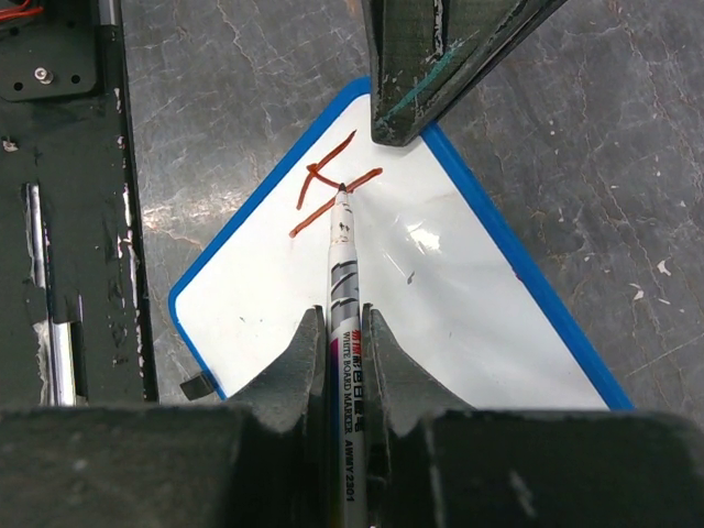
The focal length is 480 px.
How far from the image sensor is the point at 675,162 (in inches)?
12.76

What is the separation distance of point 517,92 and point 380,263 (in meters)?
0.208

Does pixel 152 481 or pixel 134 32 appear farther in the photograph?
pixel 134 32

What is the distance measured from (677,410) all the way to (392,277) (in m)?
0.249

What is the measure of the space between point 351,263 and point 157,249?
0.219m

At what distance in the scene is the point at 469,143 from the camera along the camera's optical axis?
12.89 inches

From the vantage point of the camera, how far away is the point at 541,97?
12.96 inches

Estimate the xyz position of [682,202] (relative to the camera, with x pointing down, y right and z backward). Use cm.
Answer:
(-4.2, 22.6, -32.2)

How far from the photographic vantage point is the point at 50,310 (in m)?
0.323

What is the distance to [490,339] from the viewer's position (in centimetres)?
17.6

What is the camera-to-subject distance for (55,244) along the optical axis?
1.069 ft

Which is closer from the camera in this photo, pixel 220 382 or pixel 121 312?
pixel 220 382

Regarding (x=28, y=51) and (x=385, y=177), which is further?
(x=28, y=51)

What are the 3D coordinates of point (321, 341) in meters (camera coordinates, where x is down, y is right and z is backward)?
(0.018, -0.007, -0.109)

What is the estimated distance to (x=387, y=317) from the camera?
20.2cm

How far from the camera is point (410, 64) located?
5.90 inches

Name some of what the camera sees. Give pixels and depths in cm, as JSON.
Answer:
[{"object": "whiteboard", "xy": [439, 330], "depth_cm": 18.8}, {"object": "marker", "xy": [343, 297], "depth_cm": 14.2}]

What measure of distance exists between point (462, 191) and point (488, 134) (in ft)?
0.611
